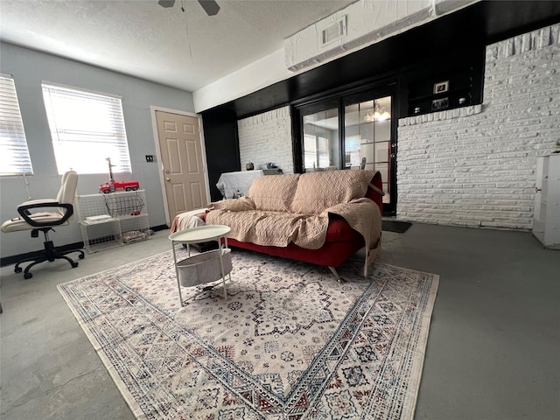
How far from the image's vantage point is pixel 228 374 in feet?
3.29

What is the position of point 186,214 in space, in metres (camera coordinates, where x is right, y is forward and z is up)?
(-1.09, 2.64, -0.06)

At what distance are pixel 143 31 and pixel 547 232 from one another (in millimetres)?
4697

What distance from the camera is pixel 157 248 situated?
9.65 ft

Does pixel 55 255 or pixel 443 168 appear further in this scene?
pixel 443 168

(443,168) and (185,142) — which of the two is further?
(185,142)

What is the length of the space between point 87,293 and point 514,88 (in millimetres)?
4746

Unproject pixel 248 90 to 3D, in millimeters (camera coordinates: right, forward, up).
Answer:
(-514, 3730, 1977)

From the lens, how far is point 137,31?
2605mm

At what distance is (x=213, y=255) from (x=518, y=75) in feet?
12.4

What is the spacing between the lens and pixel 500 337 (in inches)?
44.4

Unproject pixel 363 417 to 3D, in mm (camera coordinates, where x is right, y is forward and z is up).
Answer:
(291, 786, -724)

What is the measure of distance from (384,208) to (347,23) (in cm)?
262

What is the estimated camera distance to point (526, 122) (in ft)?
8.32

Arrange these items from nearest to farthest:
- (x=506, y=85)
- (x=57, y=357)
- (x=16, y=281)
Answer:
(x=57, y=357) < (x=16, y=281) < (x=506, y=85)

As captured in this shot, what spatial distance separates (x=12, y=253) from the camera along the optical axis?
270 cm

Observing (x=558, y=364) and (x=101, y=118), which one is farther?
(x=101, y=118)

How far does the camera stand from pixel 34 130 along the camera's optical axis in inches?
112

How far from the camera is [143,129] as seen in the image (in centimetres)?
387

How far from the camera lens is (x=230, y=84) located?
13.0ft

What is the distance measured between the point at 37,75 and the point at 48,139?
2.61ft

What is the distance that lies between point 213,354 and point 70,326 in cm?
105

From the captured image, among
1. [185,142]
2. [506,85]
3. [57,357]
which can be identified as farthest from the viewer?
[185,142]
